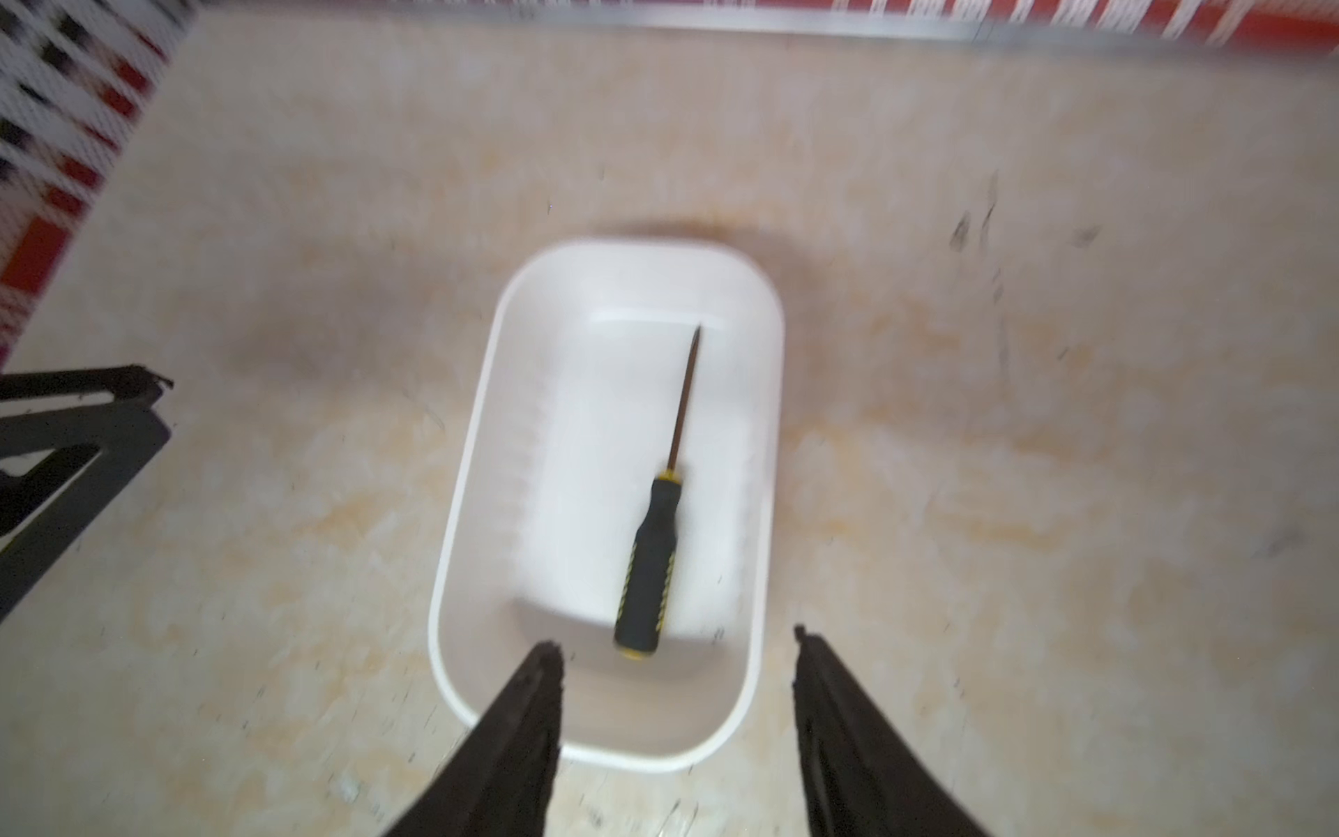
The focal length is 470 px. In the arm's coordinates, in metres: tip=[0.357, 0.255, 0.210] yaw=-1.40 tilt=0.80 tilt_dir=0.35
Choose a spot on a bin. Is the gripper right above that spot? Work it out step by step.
Bin: pixel (470, 508)
Spot straight below the gripper: (722, 607)
Offset right in the image ~ -0.131 m
Offset up in the image ~ 0.050 m
Image right, in the arm's axes = (cos(yaw), sin(yaw)) = (cos(-1.40), sin(-1.40)) = (0.170, -0.985)
Image up, in the arm's axes = (-sin(yaw), cos(yaw)) = (0.985, 0.170)
Move = offset right * image right + offset up * image up = -0.131 * (0.170, -0.985) + 0.050 * (0.985, 0.170) = (0.027, 0.138) m
New position = tip + move = (0.357, 0.255) + (0.027, 0.138) = (0.384, 0.393) m
Length of the move = sqrt(0.027**2 + 0.138**2) = 0.141 m
Lined up (within 0.02 m)? 0.141 >= 0.02, so no
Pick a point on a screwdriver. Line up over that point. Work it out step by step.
Screwdriver: pixel (656, 550)
Spot straight below the gripper: (722, 607)
Offset right in the image ~ -0.036 m
Offset up in the image ~ 0.029 m
Image right, in the arm's axes = (cos(yaw), sin(yaw)) = (cos(-1.40), sin(-1.40)) = (0.170, -0.985)
Image up, in the arm's axes = (-sin(yaw), cos(yaw)) = (0.985, 0.170)
Move = offset right * image right + offset up * image up = -0.036 * (0.170, -0.985) + 0.029 * (0.985, 0.170) = (0.022, 0.040) m
New position = tip + move = (0.357, 0.255) + (0.022, 0.040) = (0.379, 0.295) m
Length of the move = sqrt(0.022**2 + 0.040**2) = 0.046 m
Lined up before moving (within 0.02 m)? 0.046 >= 0.02, so no
